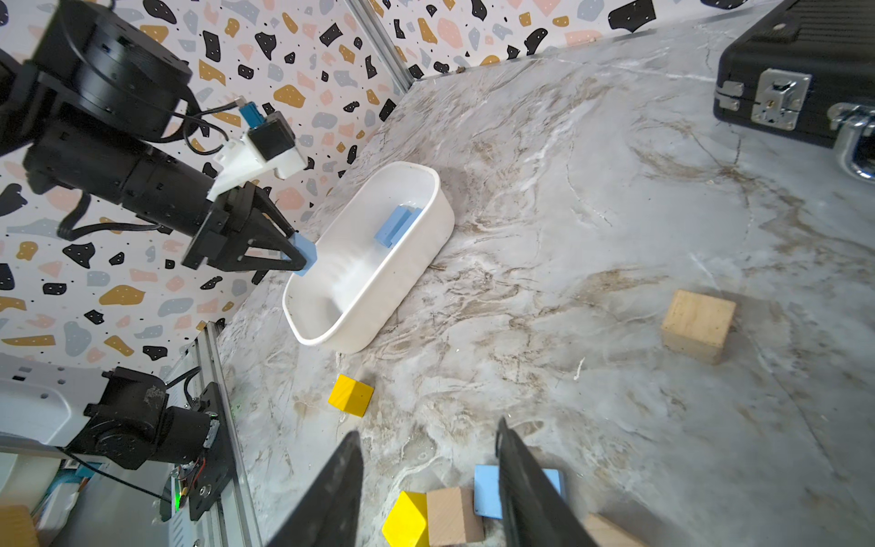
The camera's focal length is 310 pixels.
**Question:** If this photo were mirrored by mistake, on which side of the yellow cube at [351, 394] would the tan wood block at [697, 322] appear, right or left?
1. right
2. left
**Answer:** 2

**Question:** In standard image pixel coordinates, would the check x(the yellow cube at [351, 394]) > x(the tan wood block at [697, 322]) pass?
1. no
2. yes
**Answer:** 1

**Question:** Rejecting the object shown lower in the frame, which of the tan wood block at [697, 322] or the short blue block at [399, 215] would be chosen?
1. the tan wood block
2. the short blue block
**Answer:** 2

